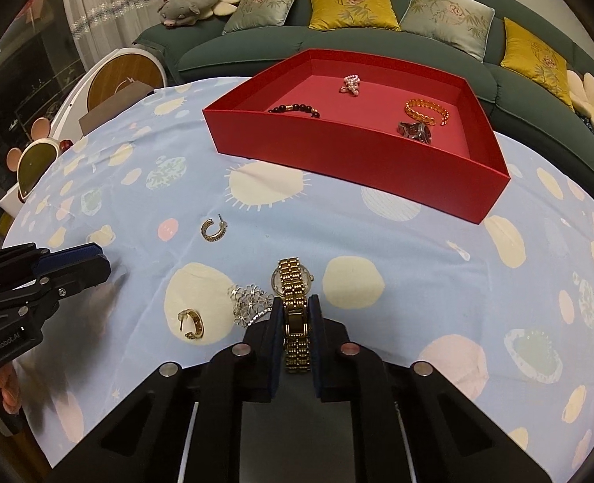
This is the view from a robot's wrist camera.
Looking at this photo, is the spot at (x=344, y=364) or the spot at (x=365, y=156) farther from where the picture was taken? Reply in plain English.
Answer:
The spot at (x=365, y=156) is farther.
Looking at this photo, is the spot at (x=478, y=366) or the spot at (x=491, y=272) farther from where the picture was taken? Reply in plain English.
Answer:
The spot at (x=491, y=272) is farther.
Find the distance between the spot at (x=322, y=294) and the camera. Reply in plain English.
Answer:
Approximately 129 millimetres.
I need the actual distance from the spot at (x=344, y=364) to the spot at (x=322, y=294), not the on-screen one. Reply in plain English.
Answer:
~56 millimetres
